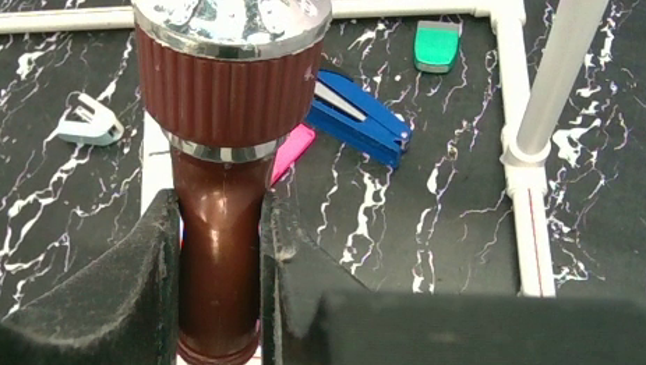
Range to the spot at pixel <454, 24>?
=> ~63.0 cm.
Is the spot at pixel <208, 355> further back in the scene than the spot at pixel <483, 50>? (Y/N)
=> N.
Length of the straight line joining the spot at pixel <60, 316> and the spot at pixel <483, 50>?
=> ~62.1 cm.
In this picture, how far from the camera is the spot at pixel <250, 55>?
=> ~9.9 cm.
